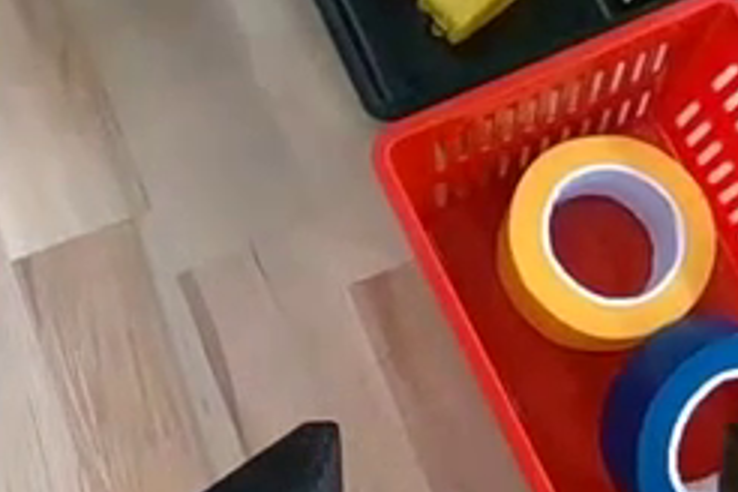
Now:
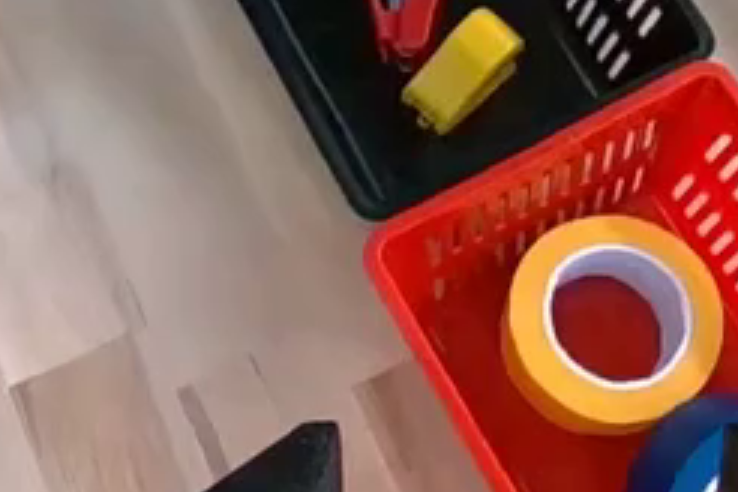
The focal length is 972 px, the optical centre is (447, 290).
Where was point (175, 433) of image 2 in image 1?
[174, 318]
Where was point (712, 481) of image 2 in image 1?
[690, 399]
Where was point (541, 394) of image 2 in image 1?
[534, 305]
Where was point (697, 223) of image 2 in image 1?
[698, 151]
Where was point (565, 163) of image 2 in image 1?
[575, 80]
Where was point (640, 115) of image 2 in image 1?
[652, 38]
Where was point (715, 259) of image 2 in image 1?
[712, 187]
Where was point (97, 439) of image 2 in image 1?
[97, 318]
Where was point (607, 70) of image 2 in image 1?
out of view
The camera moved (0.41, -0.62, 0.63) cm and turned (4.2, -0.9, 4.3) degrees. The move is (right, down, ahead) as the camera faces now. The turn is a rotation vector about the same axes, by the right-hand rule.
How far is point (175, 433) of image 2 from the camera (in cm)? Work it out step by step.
Match in image 1: (174, 318)
Lens distortion: small
Corrected for the turn = (174, 318) rotated by (-4.2, 0.9, -4.3) degrees = (194, 409)
Shift in y = 409 − 433 = -24 px
Pixels from centre = 409 − 290 = 119 px
Depth = (focal length × move down − pixels from centre × move ahead) / shift = (972 × (-0.62) − 119 × 0.63) / (-24) = (-602.64 − 74.97) / (-24) = -677.61 / (-24) = 28.2 cm
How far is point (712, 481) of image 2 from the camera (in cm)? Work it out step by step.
Match in image 1: (690, 399)
Lens distortion: small
Corrected for the turn = (690, 399) rotated by (-4.2, 0.9, -4.3) degrees = (719, 453)
Shift in y = 453 − 481 = -28 px
Pixels from centre = 453 − 290 = 163 px
Depth = (focal length × move down − pixels from centre × move ahead) / shift = (972 × (-0.62) − 163 × 0.63) / (-28) = (-602.64 − 102.69) / (-28) = -705.33 / (-28) = 25.2 cm
